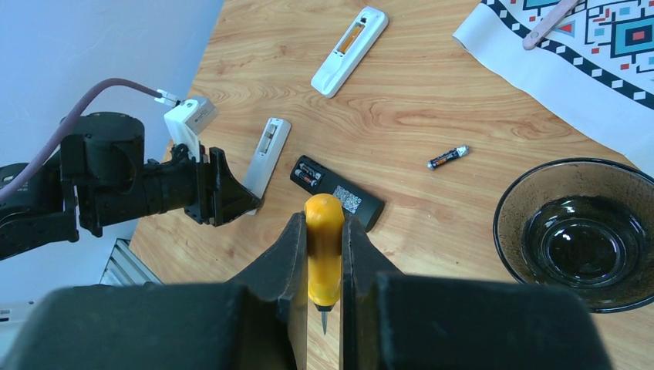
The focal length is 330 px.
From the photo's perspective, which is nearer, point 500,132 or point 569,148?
point 569,148

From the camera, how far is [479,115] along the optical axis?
33.4 centimetres

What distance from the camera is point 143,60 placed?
2.334 feet

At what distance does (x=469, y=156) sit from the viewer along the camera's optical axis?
1.081 feet

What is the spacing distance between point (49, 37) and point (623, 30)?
828 millimetres

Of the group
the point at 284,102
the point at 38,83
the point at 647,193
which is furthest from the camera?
the point at 38,83

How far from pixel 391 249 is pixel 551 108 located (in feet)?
0.652

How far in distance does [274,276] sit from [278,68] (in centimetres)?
53.9

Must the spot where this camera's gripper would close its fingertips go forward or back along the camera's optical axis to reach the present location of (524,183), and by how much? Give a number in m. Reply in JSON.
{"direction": "forward", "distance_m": 0.049}

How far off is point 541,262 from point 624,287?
70mm

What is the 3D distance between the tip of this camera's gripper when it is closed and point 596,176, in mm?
168

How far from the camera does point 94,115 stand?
31.7cm

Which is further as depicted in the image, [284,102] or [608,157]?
[284,102]

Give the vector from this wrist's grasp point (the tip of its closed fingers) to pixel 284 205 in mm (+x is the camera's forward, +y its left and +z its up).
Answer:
(320, 50, -14)

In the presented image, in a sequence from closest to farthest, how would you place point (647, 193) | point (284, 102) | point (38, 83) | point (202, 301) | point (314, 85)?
point (202, 301) → point (647, 193) → point (314, 85) → point (284, 102) → point (38, 83)

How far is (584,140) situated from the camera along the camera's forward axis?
27.4 cm

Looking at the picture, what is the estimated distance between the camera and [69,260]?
27.75 inches

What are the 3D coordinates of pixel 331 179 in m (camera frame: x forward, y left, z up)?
(0.413, -0.009, 0.005)

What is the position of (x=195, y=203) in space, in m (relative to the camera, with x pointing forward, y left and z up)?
(0.404, 0.157, -0.025)

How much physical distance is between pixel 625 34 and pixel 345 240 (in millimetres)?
325

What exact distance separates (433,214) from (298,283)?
27.8 cm

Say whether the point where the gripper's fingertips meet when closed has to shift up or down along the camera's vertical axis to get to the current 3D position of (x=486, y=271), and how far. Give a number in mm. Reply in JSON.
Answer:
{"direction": "down", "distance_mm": 61}

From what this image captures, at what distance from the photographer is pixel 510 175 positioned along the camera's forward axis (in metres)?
0.301

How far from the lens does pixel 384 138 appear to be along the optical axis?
396 mm

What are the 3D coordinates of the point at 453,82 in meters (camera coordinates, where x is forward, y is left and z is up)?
(0.361, -0.143, 0.110)

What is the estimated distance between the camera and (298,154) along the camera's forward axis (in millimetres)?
478

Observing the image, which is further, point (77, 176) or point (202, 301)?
point (77, 176)
